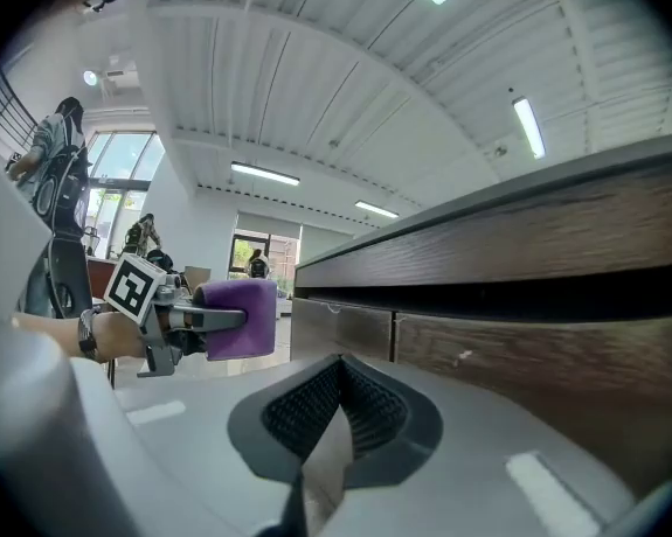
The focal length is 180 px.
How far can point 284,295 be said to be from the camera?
465.5cm

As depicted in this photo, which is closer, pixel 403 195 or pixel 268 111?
pixel 268 111

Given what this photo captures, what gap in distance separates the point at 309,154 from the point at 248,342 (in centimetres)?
317.9

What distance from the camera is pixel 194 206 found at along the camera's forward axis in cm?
351.4

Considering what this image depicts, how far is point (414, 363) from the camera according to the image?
0.140m

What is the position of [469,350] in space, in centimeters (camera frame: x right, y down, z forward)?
(9.4, 5.9, 10.1)

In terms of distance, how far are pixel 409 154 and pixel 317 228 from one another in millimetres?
3193

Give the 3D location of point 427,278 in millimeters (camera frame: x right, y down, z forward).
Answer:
(76, 9, 137)

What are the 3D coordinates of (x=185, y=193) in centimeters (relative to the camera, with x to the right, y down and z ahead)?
(-340.8, -167.1, 308.7)

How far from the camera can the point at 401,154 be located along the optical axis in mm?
2478

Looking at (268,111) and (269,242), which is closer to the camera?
(268,111)

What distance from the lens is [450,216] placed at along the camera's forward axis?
12.1cm

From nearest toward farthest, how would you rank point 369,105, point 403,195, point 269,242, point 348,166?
point 369,105 → point 348,166 → point 403,195 → point 269,242

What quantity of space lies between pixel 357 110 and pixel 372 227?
4.081m

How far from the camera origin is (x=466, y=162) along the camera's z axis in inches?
91.25

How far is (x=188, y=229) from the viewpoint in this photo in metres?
3.463

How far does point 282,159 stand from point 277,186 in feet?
3.894

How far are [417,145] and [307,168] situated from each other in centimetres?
183.2

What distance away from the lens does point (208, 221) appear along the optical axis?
371.5 cm

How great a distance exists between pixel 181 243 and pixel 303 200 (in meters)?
3.160

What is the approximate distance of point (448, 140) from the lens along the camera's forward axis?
1.985 m

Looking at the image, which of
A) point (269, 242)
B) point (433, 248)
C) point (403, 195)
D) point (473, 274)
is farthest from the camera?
point (269, 242)

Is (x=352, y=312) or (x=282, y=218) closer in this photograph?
(x=352, y=312)
